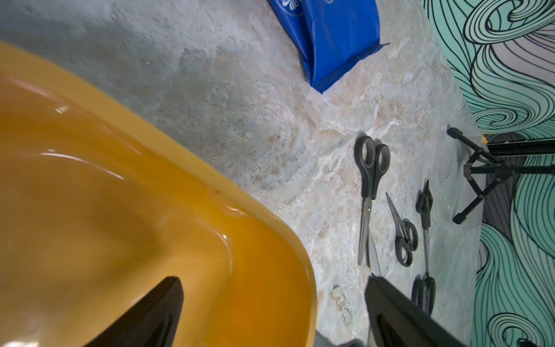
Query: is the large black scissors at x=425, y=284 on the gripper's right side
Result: yes
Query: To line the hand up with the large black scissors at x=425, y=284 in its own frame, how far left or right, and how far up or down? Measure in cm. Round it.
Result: right: 25 cm, down: 21 cm
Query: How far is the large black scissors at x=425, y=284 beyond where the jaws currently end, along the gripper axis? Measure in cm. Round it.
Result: 15 cm
